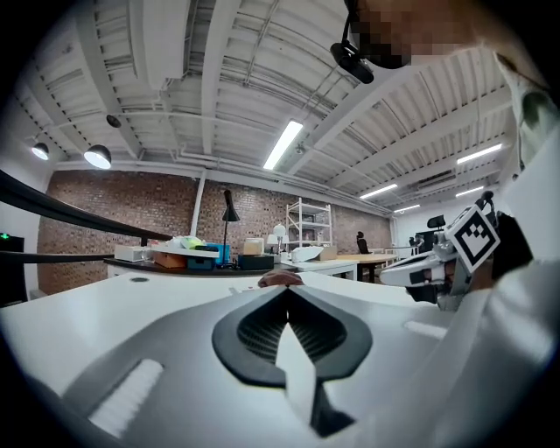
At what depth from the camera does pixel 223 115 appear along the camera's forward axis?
179.4 cm

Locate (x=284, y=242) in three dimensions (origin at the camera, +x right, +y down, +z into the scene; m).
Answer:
(0.045, 0.451, 2.679)

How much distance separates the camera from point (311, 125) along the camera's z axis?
2072 millimetres

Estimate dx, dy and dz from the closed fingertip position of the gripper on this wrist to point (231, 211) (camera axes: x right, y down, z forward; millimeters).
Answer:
(-374, -122, 800)

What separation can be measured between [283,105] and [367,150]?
2.14m

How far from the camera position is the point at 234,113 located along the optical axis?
5.859 ft

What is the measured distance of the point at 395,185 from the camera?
286.8 cm

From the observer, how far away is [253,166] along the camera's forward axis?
2783 millimetres

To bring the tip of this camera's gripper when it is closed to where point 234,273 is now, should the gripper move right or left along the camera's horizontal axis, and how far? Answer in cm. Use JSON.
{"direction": "left", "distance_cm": 27.1}

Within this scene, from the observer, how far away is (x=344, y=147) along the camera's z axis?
8.363 ft

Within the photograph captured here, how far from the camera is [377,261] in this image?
1.19 meters

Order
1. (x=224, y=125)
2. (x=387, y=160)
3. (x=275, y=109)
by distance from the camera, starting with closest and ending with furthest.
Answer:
1. (x=275, y=109)
2. (x=224, y=125)
3. (x=387, y=160)

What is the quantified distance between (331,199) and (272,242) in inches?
113.66

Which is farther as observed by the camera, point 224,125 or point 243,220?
point 243,220

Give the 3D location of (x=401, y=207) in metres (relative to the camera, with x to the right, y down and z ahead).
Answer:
(5.194, -0.571, 4.649)

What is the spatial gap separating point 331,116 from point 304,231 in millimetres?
2646

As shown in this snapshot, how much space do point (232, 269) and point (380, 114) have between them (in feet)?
9.89

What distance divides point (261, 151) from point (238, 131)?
2.345ft

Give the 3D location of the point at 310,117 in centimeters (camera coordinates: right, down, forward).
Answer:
(47.0, -176.7, 190.4)

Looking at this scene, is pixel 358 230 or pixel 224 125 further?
pixel 358 230

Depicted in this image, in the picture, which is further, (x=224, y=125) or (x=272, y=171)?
(x=272, y=171)

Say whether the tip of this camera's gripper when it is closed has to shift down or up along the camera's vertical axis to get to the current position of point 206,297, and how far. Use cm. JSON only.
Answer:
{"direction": "down", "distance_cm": 14.0}

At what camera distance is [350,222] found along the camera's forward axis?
4.63 m

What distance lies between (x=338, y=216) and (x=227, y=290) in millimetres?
4569

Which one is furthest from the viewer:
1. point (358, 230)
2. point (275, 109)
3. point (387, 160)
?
point (358, 230)

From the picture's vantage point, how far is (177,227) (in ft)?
7.63

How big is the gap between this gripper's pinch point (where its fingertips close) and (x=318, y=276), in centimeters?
53.7
